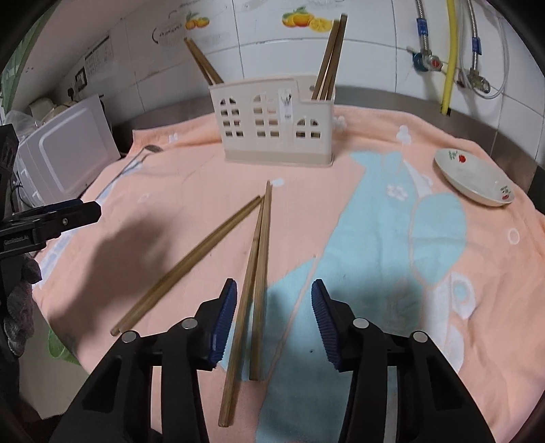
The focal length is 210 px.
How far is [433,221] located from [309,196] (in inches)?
6.55

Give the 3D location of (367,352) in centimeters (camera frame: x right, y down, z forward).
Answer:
(3.4, 4.3, 6.0)

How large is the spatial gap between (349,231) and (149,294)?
215 millimetres

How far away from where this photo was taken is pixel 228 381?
12.0cm

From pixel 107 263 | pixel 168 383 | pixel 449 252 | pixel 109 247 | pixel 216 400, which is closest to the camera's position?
pixel 168 383

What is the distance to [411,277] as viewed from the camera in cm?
15.8

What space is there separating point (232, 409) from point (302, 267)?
13.4 centimetres

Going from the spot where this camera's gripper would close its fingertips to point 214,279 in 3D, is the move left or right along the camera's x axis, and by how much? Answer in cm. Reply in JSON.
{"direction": "left", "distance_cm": 5.5}

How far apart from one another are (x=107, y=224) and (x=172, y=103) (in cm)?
36.2

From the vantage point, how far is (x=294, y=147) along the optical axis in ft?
0.986

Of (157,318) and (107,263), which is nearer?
(157,318)

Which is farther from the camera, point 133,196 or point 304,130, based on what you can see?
point 133,196

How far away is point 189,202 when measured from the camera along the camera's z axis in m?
0.279

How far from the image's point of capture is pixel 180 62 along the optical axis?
34.9 cm

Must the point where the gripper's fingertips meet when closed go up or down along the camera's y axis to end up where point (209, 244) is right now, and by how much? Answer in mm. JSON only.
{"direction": "up", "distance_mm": 24}

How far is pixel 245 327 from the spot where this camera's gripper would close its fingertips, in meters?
0.049

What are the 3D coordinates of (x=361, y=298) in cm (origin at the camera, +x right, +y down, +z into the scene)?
(7.4, 5.5, 15.6)

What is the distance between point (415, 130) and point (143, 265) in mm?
521

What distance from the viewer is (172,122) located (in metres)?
0.453

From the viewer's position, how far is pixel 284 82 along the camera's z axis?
0.229 m

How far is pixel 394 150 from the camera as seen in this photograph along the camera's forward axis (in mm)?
347

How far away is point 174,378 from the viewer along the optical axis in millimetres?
48

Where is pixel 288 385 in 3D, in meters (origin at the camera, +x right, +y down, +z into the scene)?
(0.011, 0.106, 0.115)

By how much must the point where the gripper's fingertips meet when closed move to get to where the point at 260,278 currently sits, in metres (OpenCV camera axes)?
(-0.011, 0.005, 0.051)

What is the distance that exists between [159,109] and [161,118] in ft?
0.091

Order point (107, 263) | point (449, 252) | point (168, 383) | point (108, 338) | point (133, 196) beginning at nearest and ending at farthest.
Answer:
point (168, 383), point (108, 338), point (449, 252), point (107, 263), point (133, 196)

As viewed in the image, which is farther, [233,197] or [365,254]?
[233,197]
